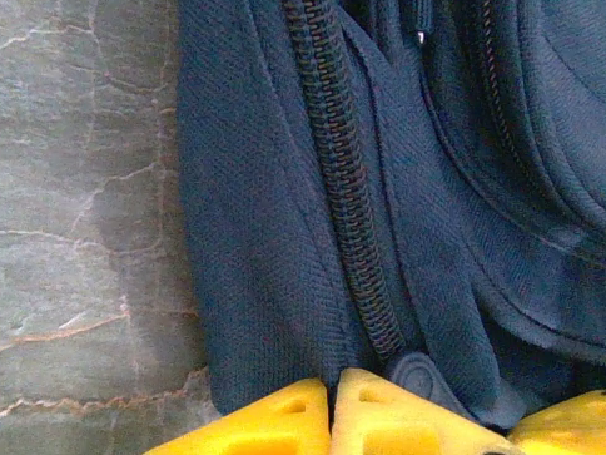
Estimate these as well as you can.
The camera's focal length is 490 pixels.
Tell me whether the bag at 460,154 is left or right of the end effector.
Right
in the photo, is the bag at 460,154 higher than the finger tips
Yes
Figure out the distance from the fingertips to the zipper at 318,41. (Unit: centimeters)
About 6.8 centimeters
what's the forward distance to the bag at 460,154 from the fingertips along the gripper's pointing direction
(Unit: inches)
About 2.7 inches
